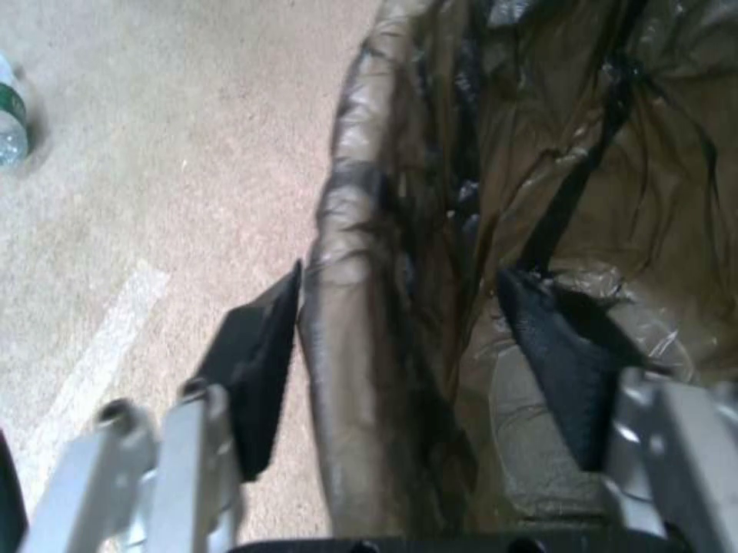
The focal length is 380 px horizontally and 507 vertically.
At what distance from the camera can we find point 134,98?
522 millimetres

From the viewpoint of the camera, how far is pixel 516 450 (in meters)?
0.28

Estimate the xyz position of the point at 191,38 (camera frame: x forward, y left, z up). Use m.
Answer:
(0.537, 0.252, 0.264)

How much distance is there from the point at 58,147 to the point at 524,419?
0.63m

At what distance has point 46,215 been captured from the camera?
486mm

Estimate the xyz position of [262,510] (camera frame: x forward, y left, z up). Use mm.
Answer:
(331, 92, -152)

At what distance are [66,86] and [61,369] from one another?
0.33 meters

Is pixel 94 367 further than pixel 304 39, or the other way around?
pixel 304 39

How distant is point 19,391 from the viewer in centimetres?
42.2

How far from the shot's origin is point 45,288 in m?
0.46

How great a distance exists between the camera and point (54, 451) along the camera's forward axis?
0.40 m

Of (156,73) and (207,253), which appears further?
(156,73)

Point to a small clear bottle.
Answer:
(10,114)

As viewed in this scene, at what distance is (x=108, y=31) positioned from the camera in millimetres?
567

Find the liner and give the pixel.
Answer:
(360,253)

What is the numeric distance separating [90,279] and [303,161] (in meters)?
0.28

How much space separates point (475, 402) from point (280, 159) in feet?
1.00

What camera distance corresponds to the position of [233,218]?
0.44m

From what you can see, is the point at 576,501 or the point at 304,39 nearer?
the point at 576,501
